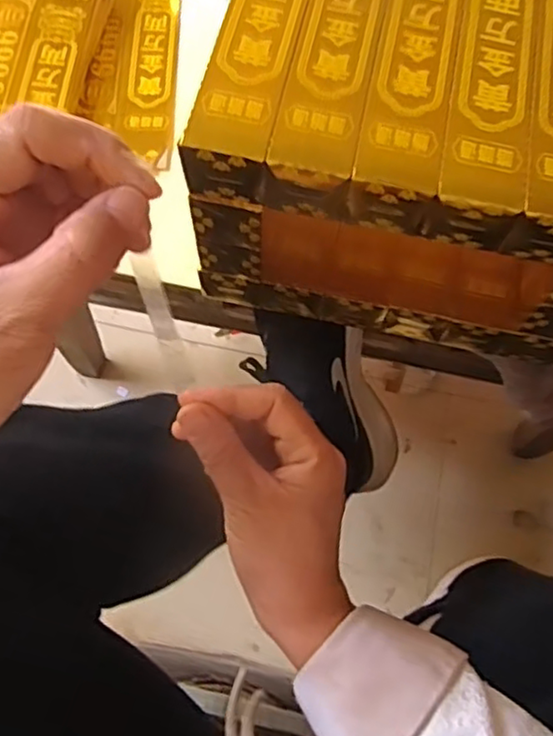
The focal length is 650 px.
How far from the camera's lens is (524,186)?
30.8 cm

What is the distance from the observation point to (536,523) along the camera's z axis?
94.7 centimetres

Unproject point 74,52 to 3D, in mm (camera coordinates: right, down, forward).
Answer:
(-163, -256, 516)

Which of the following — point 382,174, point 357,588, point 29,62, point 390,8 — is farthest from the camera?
point 357,588

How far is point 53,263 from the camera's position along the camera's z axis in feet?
0.71

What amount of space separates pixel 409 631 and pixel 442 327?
0.632 feet

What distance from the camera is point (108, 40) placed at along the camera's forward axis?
0.56 meters

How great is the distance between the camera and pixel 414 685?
1.043 feet

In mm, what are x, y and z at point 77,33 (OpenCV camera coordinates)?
(-164, -276, 523)

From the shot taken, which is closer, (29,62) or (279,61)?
(279,61)

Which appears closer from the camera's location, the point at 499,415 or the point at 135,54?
the point at 135,54

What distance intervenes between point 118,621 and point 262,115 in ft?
2.39

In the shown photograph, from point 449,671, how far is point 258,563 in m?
0.11

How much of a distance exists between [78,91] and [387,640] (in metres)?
0.46

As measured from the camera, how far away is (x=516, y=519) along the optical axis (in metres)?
0.95

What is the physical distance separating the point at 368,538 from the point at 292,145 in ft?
2.30

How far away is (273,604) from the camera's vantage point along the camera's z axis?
0.33 metres

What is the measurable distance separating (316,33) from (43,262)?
0.706ft

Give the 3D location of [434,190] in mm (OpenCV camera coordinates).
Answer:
(78, -87, 308)

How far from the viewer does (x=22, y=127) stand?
209 millimetres

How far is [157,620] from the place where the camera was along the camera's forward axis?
0.87 metres

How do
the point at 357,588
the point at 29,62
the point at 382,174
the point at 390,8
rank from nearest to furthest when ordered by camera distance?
the point at 382,174 < the point at 390,8 < the point at 29,62 < the point at 357,588

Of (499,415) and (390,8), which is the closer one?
(390,8)
